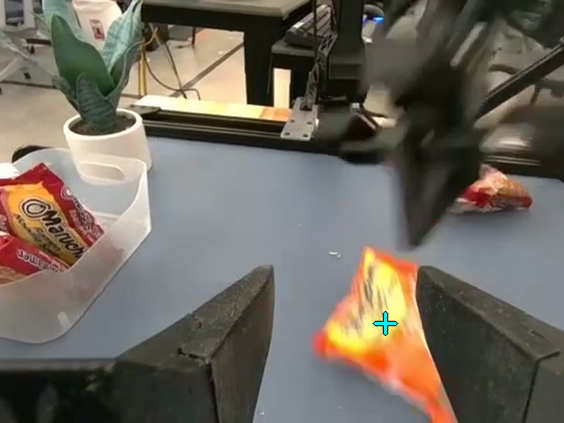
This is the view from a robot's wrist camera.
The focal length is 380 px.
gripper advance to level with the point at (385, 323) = 16.9 cm
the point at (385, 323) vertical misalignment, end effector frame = Down by 13.6 cm
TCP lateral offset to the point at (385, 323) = Right by 5.0 cm
